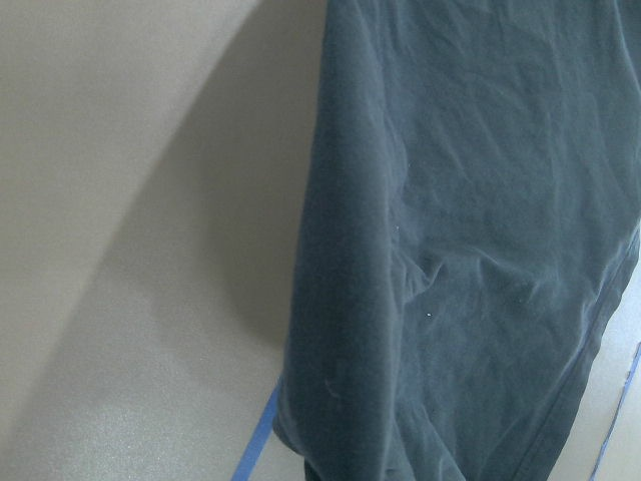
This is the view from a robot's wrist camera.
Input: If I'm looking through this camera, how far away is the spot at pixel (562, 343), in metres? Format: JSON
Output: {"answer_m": 0.367}
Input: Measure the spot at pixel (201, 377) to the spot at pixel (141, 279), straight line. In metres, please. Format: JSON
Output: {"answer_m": 0.059}
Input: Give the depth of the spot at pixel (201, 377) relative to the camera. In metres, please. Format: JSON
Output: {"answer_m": 0.233}
